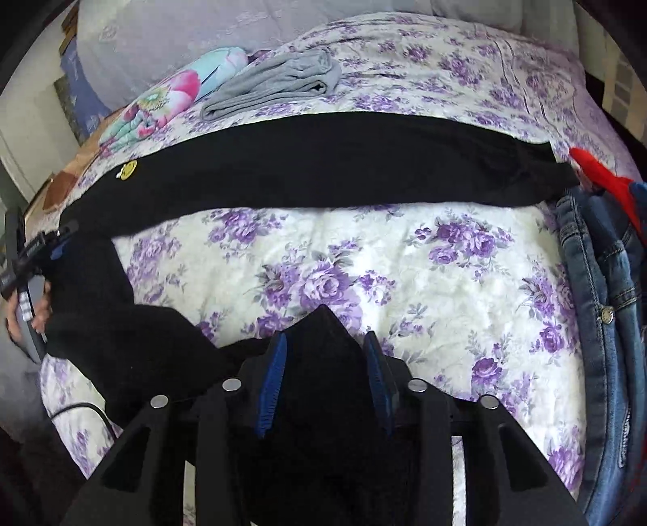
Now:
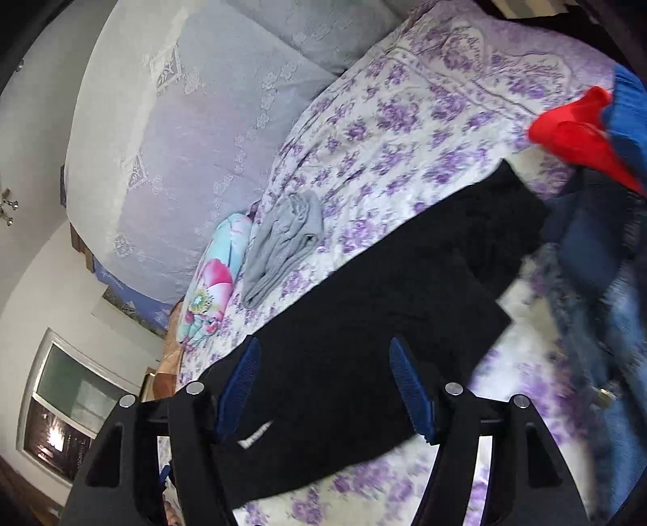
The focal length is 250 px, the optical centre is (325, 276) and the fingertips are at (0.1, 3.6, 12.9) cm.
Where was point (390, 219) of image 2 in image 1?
[419, 111]
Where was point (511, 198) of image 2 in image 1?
[545, 163]
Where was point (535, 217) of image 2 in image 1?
[566, 179]
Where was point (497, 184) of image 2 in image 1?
[537, 152]
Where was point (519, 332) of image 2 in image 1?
[529, 238]
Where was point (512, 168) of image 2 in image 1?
[552, 151]
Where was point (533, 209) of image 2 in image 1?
[566, 174]
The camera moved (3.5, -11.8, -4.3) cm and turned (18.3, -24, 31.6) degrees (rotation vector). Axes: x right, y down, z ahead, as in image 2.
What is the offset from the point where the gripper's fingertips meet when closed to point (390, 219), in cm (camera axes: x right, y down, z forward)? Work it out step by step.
In image 1: (419, 111)
Lens distortion: too large to triangulate
Depth by eye ≈ 30.8 cm
Right of the camera ≈ 8.3 cm
Down from the camera ≈ -7.2 cm
Offset = (right, down, depth) − fingertips = (8.3, -7.2, 30.8) − (0.1, 3.6, 12.9) = (8.2, -10.8, 17.9) cm
Between the fingers? no
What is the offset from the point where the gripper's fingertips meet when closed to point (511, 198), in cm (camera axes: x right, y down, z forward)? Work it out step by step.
In image 1: (545, 163)
Lens distortion: too large to triangulate
Depth by eye ≈ 15.6 cm
Right of the camera ≈ 15.3 cm
Down from the camera ≈ -6.3 cm
Offset = (right, down, depth) − fingertips = (15.3, -6.3, 15.6) − (0.1, 3.6, 12.9) = (15.2, -9.9, 2.7) cm
Between the fingers? no
